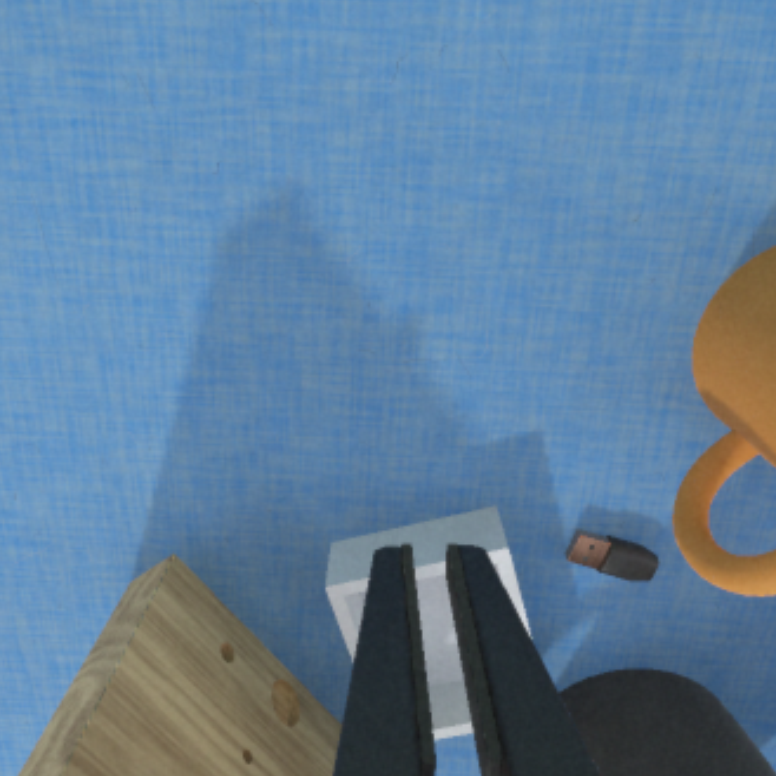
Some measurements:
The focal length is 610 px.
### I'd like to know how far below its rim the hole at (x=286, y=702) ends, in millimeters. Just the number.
6

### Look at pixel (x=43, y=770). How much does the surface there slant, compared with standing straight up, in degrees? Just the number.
0

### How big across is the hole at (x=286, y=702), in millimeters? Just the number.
18

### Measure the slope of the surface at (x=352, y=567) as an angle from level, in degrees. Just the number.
90

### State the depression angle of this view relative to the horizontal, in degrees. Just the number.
67

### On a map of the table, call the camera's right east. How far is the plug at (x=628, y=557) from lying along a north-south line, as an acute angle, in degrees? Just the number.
72

